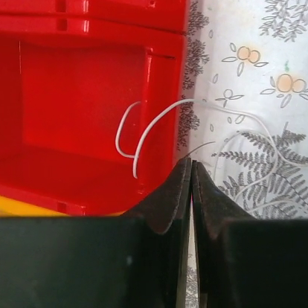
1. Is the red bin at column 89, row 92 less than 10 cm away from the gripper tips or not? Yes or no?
no
